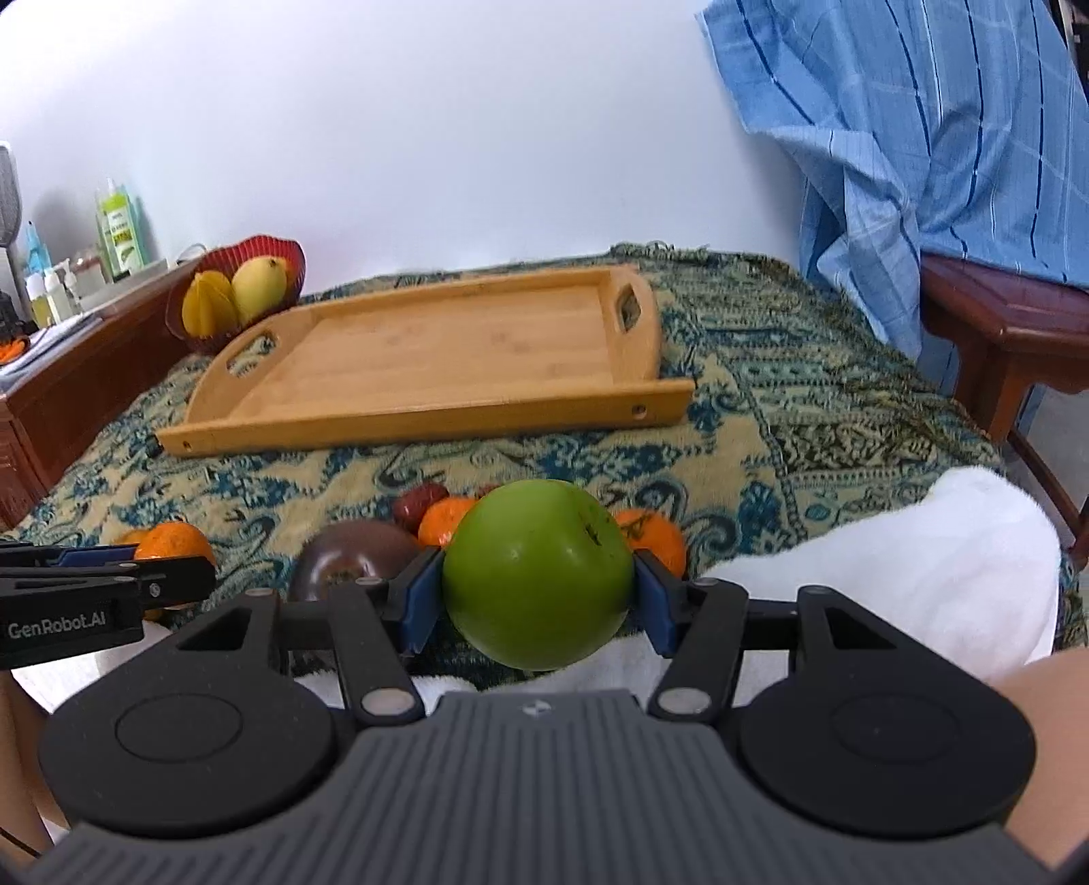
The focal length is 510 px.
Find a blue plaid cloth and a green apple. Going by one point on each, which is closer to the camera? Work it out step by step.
Blue plaid cloth: pixel (894, 148), depth ≈ 48.5 cm
Green apple: pixel (538, 570), depth ≈ 11.1 cm
Comparison: 11.1 < 48.5
Closer: green apple
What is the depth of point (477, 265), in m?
0.777
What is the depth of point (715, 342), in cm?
37.2
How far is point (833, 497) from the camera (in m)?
0.228
